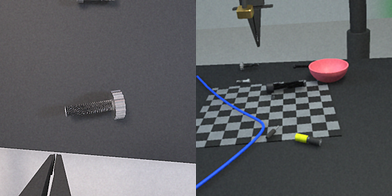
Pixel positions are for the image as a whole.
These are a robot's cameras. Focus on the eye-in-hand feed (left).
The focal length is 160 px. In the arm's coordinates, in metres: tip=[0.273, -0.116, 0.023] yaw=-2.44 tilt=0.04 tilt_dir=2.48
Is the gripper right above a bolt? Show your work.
Bolt: pixel (110, 104)
Where the gripper would land: (61, 125)
Offset right in the picture ≈ 0.049 m
Offset up in the picture ≈ 0.029 m
Picture right, in the arm's axes = (cos(yaw), sin(yaw)) = (cos(-2.44), sin(-2.44)) = (-0.764, -0.645)
Picture up, in the arm's axes = (-sin(yaw), cos(yaw)) = (0.645, -0.764)
Move = offset right × picture right + offset up × picture up = 0.049 × (-0.764, -0.645) + 0.029 × (0.645, -0.764) = (-0.019, -0.054) m
New position = tip + move = (0.273, -0.116) + (-0.019, -0.054) = (0.254, -0.170) m
Distance to move = √((-0.019)² + (-0.054)²) = 0.057 m
Lined up (within 0.02 m)? 0.057 ≥ 0.02, so no
